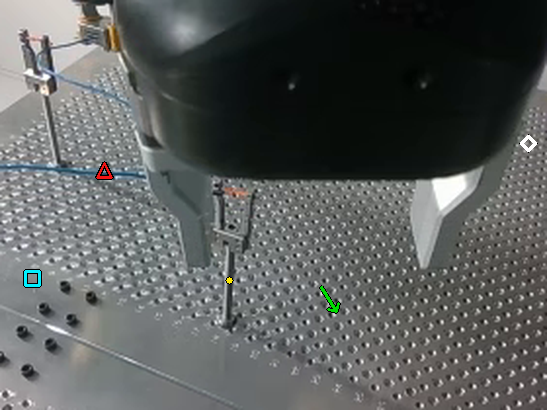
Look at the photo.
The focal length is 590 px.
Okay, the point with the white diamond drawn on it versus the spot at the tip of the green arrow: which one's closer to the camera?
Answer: The spot at the tip of the green arrow.
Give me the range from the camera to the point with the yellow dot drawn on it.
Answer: 20.8 in.
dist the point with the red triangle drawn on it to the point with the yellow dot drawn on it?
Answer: 10.8 in.
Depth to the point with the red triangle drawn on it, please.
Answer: 28.3 in.
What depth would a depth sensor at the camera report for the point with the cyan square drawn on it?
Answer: 23.0 in.
